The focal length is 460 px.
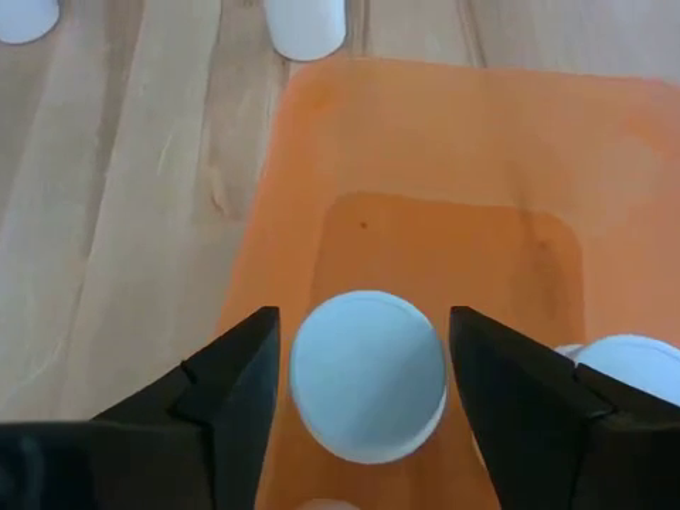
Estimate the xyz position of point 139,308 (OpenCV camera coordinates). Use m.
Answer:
(-0.083, 0.022, 0.190)

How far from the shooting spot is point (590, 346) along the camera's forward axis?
0.340 ft

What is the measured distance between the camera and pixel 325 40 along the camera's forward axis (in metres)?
0.23

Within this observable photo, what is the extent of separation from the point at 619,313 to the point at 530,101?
0.09 meters

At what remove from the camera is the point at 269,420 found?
0.10 metres

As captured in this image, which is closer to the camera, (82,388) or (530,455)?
(530,455)

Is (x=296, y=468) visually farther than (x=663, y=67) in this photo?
No

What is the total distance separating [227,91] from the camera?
0.775 ft

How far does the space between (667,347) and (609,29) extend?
20.9 centimetres

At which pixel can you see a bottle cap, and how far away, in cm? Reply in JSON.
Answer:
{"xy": [367, 373], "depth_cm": 10.4}

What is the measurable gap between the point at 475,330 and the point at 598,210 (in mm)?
140

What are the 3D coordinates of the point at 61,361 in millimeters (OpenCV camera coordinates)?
(-112, 43, 182)

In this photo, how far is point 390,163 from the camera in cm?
20.2

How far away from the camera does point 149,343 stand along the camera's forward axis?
183mm

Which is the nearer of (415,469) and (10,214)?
(415,469)

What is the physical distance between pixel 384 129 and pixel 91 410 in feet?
0.51

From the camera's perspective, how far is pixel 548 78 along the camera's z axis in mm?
150

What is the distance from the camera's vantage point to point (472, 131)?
178mm
